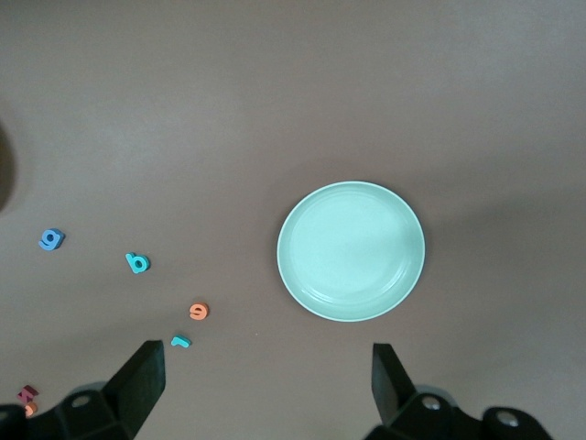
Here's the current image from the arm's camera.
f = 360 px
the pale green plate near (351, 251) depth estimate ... 50.0 centimetres
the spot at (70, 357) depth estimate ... 55.8 centimetres
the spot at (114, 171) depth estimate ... 48.8 centimetres
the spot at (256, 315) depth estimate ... 53.0 centimetres
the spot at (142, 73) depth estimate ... 45.8 centimetres
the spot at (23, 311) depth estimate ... 54.2 centimetres
